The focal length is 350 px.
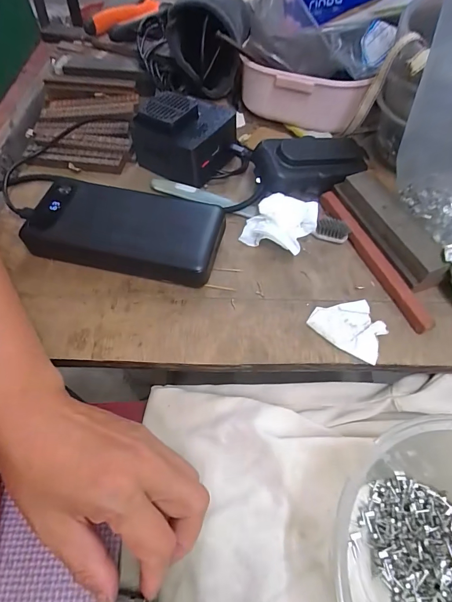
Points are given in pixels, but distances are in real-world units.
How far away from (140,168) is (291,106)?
0.549 feet

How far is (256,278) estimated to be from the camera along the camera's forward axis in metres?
0.284

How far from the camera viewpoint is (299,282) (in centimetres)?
28.2

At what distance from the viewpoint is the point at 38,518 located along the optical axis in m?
0.179

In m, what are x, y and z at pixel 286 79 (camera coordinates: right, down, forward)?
(0.058, -0.213, 0.336)

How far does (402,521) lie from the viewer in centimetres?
22.2

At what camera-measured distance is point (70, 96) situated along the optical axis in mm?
402

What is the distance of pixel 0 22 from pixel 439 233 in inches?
24.63

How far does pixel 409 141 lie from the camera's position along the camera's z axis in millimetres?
276

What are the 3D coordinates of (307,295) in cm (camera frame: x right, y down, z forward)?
(6.4, -0.4, 27.5)

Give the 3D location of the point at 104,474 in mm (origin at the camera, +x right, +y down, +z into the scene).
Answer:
(-60, 86, 174)

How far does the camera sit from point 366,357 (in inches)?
9.74

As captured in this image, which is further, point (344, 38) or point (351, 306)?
point (344, 38)

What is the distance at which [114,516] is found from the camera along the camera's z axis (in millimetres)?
170

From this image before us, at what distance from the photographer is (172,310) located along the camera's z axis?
0.885 ft

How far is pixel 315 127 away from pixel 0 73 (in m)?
0.467

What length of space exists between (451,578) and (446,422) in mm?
104

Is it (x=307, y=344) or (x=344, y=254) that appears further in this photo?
(x=344, y=254)

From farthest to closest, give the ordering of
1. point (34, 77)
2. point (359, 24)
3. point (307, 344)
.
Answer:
1. point (34, 77)
2. point (359, 24)
3. point (307, 344)

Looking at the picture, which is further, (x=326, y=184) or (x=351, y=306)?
(x=326, y=184)

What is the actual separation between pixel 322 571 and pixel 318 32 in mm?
425

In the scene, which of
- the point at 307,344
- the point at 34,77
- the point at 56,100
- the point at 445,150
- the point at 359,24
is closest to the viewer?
the point at 307,344

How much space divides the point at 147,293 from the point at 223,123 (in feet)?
0.563
